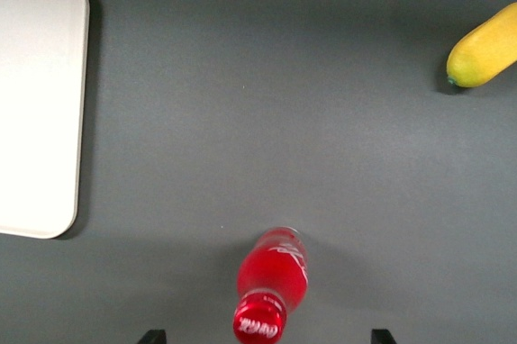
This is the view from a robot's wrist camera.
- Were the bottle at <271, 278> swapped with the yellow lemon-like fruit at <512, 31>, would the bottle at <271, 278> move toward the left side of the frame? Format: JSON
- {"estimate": "no"}
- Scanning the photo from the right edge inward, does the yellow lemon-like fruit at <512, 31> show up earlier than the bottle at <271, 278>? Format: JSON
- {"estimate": "yes"}
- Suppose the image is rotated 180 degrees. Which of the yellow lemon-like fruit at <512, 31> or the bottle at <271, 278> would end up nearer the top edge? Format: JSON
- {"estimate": "the bottle"}
